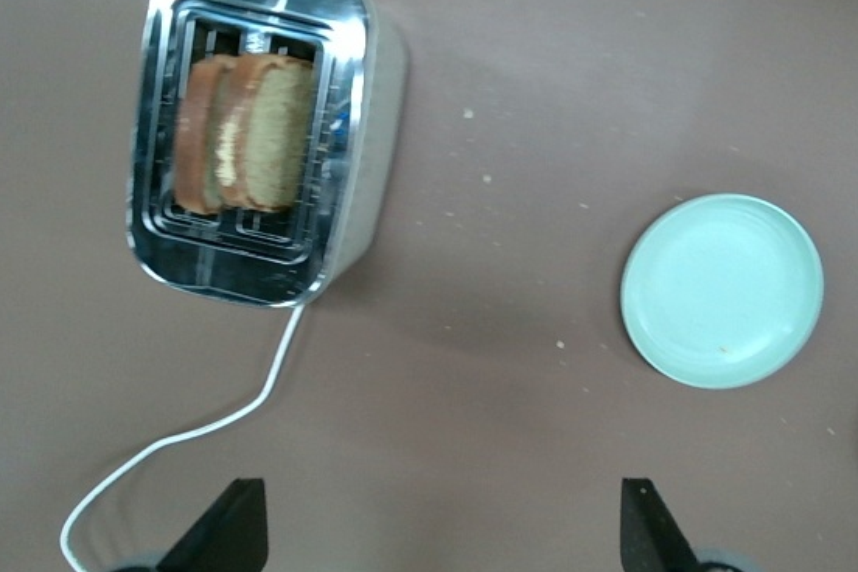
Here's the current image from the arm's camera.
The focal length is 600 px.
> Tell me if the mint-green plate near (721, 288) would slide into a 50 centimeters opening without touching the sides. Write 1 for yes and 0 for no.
1
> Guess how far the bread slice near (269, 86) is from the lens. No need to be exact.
Maybe 39 centimeters.
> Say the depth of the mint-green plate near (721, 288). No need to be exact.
61 centimeters or so.
